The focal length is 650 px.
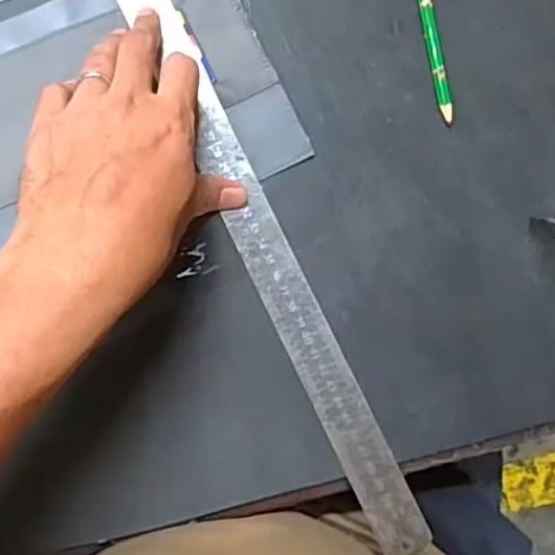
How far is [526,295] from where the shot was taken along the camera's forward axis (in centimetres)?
40.1

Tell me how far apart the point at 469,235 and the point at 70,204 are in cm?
23.6

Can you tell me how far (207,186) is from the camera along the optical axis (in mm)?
360

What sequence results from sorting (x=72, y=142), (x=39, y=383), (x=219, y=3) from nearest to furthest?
(x=39, y=383) < (x=72, y=142) < (x=219, y=3)

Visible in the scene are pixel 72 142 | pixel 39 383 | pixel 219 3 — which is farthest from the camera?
pixel 219 3

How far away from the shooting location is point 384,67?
1.283 ft

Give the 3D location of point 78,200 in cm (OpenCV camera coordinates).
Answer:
(-8.6, -3.3, 27.3)

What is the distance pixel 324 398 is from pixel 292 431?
2.6 cm

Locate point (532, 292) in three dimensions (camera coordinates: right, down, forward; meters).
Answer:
(0.148, 0.007, 0.402)

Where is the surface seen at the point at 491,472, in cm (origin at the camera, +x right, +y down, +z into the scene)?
(15.8, 14.3, 52.7)

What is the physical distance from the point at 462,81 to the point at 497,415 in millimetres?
197

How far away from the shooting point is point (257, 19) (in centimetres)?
37.3

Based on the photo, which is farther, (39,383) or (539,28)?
(539,28)

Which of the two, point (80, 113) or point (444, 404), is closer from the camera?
point (80, 113)

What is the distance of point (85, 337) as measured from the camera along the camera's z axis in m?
0.265

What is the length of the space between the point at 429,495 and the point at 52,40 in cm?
40.5

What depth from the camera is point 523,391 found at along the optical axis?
0.403m

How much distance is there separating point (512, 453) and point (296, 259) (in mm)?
987

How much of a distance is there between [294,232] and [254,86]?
0.294ft

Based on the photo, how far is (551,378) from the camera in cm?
40.6

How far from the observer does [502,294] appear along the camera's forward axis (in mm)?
399

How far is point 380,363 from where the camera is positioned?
388 mm
